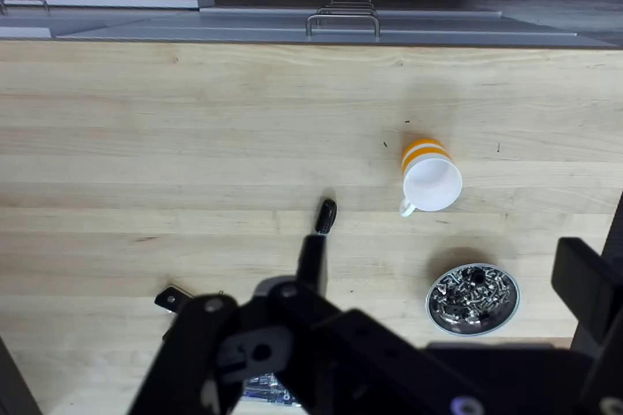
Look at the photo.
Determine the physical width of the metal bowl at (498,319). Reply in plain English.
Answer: To fit around the metal bowl at (498,319), the fingers should spread 14.7 centimeters.
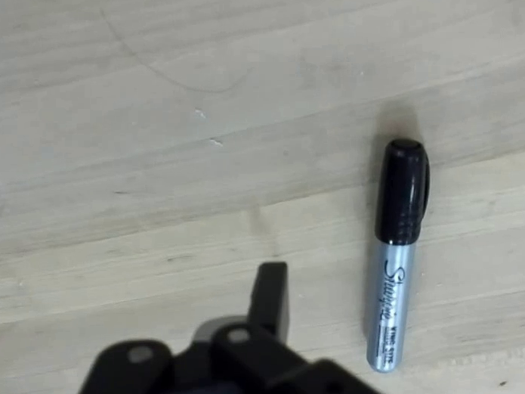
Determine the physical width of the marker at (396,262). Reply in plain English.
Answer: To fit around the marker at (396,262), the fingers should spread 2.2 centimeters.
